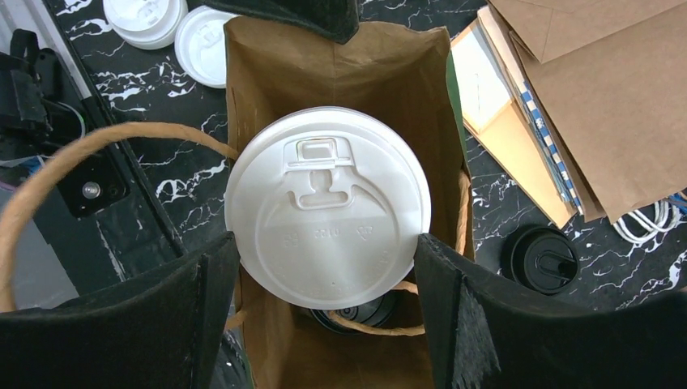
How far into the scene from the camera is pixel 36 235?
16.12 inches

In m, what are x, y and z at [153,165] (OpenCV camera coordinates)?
(-0.229, -0.039, 0.420)

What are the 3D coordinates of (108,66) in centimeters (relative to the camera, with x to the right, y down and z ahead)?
(-28.6, -15.9, 42.1)

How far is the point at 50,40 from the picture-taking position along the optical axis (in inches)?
16.51

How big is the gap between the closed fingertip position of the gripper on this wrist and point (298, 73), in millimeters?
91

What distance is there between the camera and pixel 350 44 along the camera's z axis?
6.72 inches

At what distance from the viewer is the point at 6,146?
31.0cm

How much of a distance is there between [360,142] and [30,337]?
0.106 metres

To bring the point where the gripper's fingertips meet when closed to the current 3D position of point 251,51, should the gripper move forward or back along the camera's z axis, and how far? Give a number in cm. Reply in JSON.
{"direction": "forward", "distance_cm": 2.1}

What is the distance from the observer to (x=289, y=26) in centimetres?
16.5

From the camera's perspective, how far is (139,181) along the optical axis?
16.56 inches

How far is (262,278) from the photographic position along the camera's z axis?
0.488ft

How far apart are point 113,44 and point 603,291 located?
0.687m

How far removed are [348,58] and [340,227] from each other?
0.089 metres

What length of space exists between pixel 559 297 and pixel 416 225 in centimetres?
40.6

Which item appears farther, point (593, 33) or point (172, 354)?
point (593, 33)

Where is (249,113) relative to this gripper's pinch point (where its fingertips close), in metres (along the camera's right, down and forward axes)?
(-0.041, -0.061, 0.031)

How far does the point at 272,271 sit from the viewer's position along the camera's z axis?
0.484 feet

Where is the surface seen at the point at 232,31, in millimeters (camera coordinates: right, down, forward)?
(-52, -78, 163)

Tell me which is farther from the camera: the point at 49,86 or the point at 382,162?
the point at 49,86

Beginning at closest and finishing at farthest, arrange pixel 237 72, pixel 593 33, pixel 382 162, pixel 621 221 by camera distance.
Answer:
1. pixel 382 162
2. pixel 237 72
3. pixel 593 33
4. pixel 621 221

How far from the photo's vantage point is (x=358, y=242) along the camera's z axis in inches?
5.69

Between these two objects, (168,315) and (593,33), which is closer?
(168,315)

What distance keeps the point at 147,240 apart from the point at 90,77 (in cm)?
20.8

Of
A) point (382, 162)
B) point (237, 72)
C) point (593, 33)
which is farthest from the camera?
point (593, 33)

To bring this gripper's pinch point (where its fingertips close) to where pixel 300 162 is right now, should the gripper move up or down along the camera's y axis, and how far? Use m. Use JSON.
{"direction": "up", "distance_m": 0.031}

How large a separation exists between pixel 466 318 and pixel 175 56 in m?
0.460
